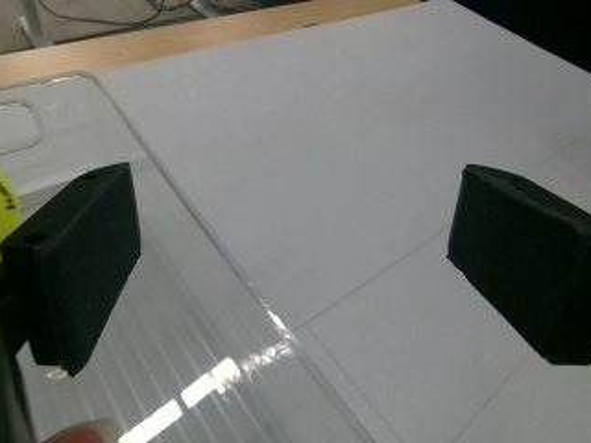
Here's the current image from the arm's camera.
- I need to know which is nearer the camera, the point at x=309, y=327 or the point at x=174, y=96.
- The point at x=309, y=327 is nearer the lens.
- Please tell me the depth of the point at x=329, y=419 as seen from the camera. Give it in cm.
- I'd say 20.3 cm.
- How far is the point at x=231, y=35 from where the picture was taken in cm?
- Depth: 49.3 cm.
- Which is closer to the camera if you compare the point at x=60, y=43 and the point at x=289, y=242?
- the point at x=289, y=242
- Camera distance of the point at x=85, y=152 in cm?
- It's roughly 28.9 cm from the lens.
